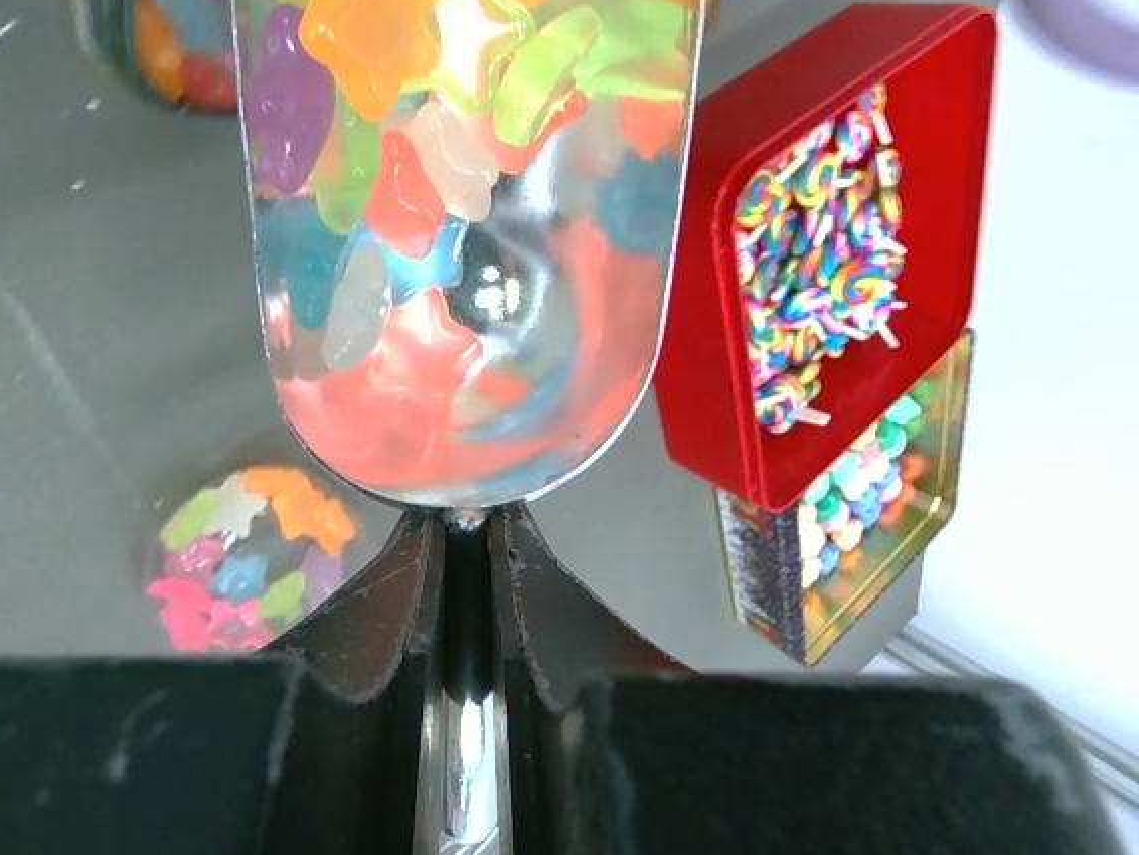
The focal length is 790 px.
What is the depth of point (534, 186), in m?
0.105
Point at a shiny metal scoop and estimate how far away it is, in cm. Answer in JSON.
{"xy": [465, 81], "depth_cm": 9.9}
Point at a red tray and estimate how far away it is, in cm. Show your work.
Position in the image: (707, 427)
Edges: (789, 504), (864, 4)
Span in pixels = sqrt((864 - 789)**2 + (504 - 4)**2) = 506 px
True span ~ 23.7 cm
Depth = focal length * true span / span in pixels = 790 * 23.7 / 506 = 37.0 cm
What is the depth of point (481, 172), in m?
0.103
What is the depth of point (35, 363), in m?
0.218
